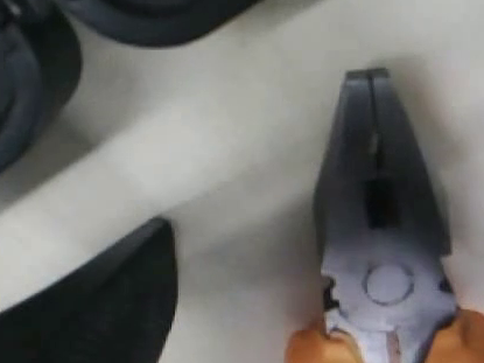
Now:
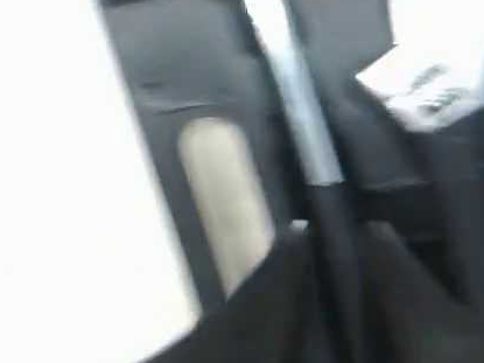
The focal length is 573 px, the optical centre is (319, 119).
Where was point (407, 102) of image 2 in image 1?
out of view
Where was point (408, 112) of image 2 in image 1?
out of view
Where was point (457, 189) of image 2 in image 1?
out of view
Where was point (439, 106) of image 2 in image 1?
out of view
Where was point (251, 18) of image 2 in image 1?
out of view
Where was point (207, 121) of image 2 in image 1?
out of view
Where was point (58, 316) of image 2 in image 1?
out of view
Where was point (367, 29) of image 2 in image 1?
out of view
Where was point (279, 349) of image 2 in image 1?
on the gripper
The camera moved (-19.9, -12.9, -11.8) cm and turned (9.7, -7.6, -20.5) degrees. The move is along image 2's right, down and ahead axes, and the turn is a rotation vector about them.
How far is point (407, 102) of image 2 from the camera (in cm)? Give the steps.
Same point in image 1: out of view, so can't triangulate
Depth ~ 20.1 cm
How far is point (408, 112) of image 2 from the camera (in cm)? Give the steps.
Same point in image 1: out of view, so can't triangulate
Depth ~ 20.1 cm
